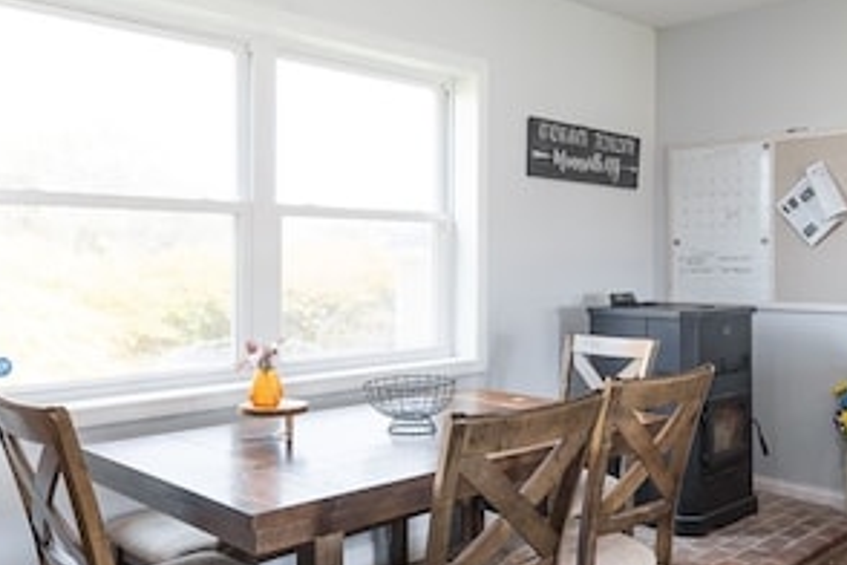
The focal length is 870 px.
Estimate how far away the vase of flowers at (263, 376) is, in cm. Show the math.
Endpoints: (264, 343), (266, 411)
Physical size ≈ 20.0 cm
Apparent size = √((266 − 264)² + (411 − 343)²) = 68 px
Distance = focal length × physical size ÷ apparent size = 870 × 20.0 ÷ 68 = 255.9 cm
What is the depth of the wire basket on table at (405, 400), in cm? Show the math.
Endpoints: (364, 393), (455, 393)
Physical size ≈ 28.0 cm
Apparent size = 455 − 364 = 91 px
Distance = focal length × physical size ÷ apparent size = 870 × 28.0 ÷ 91 = 267.7 cm
